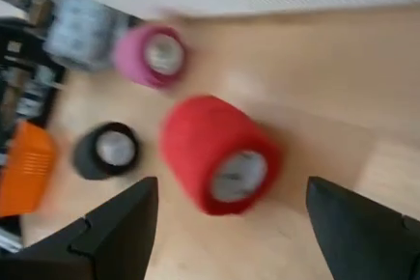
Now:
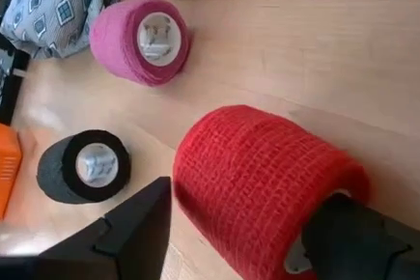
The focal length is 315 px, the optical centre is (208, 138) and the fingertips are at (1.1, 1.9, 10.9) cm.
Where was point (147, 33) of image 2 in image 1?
[156, 50]
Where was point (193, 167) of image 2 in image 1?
[169, 137]
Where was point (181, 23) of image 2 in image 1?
[181, 43]
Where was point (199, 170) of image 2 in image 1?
[173, 138]
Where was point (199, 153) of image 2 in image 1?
[174, 127]
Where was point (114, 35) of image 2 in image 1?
[131, 51]
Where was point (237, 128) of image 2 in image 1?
[197, 112]
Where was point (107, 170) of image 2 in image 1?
[124, 153]
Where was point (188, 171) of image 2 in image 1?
[167, 140]
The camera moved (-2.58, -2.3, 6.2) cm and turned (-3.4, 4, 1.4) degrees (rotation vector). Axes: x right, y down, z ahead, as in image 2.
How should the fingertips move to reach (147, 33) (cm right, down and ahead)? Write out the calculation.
Same point in image 1: (156, 50)
Lens distortion: small
With the camera's turn undone = (156, 50) rotated by (3.4, -4, -1.4) degrees = (129, 30)
Disparity in x = 129 - 147 = -18 px
Pixels from centre = 129 - 208 = -79 px
Depth = (focal length * move right - pixels from centre * move ahead) / disparity = (315 * (-2.58) - (-79) * 6.2) / (-18) = (-812.7 - (-489.8)) / (-18) = -322.9 / (-18) = 17.9 cm
Right of the camera = (x - centre x) * depth / focal length = (147 - 208) * 17.9 / 315 = -3.5 cm
Down from the camera = (y - centre y) * depth / focal length = (33 - 138) * 17.9 / 315 = -6.0 cm
Offset = (right, down, depth) - fingertips = (-3.5, -6.0, 17.9) - (1.1, 1.9, 10.9) = (-4.6, -7.9, 7.0) cm
Between the fingers? no
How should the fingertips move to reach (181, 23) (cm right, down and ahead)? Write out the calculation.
Same point in image 1: (181, 43)
Lens distortion: small
With the camera's turn undone = (181, 43) rotated by (3.4, -4, -1.4) degrees = (155, 22)
Disparity in x = 155 - 181 = -26 px
Pixels from centre = 155 - 208 = -53 px
Depth = (focal length * move right - pixels from centre * move ahead) / disparity = (315 * (-2.58) - (-53) * 6.2) / (-26) = (-812.7 - (-328.6)) / (-26) = -484.1 / (-26) = 18.6 cm
Right of the camera = (x - centre x) * depth / focal length = (181 - 208) * 18.6 / 315 = -1.6 cm
Down from the camera = (y - centre y) * depth / focal length = (23 - 138) * 18.6 / 315 = -6.8 cm
Offset = (right, down, depth) - fingertips = (-1.6, -6.8, 18.6) - (1.1, 1.9, 10.9) = (-2.7, -8.7, 7.7) cm
Between the fingers? no
